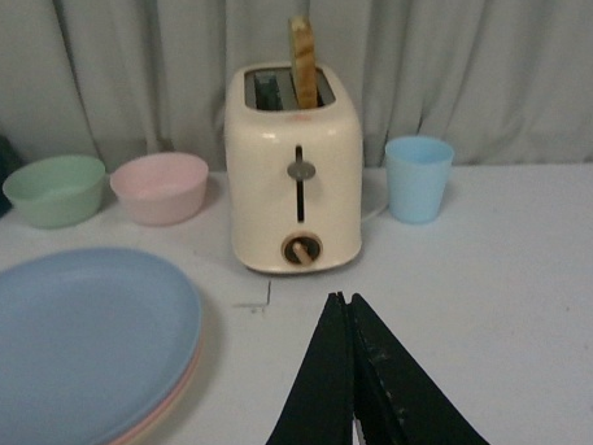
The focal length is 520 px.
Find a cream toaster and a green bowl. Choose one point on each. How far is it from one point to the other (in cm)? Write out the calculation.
Cream toaster: at (295, 158), depth ≈ 45.8 cm
Green bowl: at (66, 178), depth ≈ 68.7 cm
Offset across the image ≈ 29.9 cm
Depth offset = 68.7 - 45.8 = 22.9 cm
Distance = √(offset across the image² + depth offset²) = √(29.9² + 22.9²) = 37.7 cm
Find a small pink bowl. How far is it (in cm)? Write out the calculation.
Pixel: (165, 200)
Edges: (112, 188), (205, 188)
Span in pixels = 205 - 112 = 93 px
Actual span ≈ 11.3 cm
Distance = focal length · actual span / span in pixels = 520 · 11.3 / 93 = 63.2 cm
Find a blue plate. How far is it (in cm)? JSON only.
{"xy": [55, 356], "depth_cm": 43.1}
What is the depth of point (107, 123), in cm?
69.0
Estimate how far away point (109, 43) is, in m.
0.630
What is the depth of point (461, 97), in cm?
66.4
